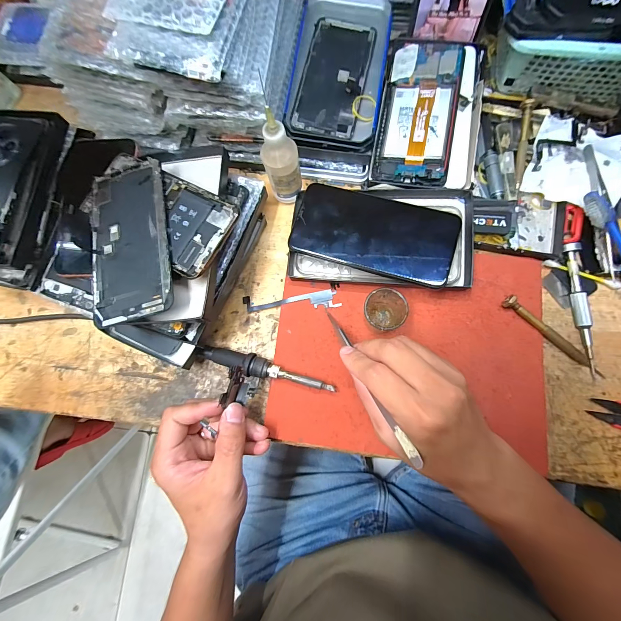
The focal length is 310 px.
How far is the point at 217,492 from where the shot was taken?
241 mm

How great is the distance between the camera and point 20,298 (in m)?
0.34

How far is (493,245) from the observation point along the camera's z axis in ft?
1.01

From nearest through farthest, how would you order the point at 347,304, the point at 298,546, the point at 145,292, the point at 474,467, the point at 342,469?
the point at 474,467 < the point at 145,292 < the point at 347,304 < the point at 298,546 < the point at 342,469

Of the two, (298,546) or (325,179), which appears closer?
(325,179)

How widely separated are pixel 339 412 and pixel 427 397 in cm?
10.1

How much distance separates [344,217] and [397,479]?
0.40m

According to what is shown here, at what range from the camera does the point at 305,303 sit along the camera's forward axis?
313 mm

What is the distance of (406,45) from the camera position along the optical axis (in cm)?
32.9

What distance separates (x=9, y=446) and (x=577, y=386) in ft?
2.71

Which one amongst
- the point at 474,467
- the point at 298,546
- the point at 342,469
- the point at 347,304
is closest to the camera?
the point at 474,467

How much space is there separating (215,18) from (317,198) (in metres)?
0.15

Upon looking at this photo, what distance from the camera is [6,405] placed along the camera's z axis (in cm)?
31.3

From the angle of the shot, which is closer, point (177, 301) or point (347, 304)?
point (177, 301)

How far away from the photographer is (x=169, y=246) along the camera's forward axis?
0.27 m

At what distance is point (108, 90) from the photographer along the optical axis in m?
0.27

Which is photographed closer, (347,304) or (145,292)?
(145,292)

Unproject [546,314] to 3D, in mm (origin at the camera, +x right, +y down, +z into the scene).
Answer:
(231, 4, 301)

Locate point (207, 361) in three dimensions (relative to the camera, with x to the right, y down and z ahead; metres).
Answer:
(-0.106, 0.053, 0.315)

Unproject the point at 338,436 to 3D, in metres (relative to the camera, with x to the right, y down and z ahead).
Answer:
(0.026, 0.118, 0.287)

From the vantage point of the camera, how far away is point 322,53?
327 millimetres

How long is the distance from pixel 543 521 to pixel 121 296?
1.219 feet

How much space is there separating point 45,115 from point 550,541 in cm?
58.8
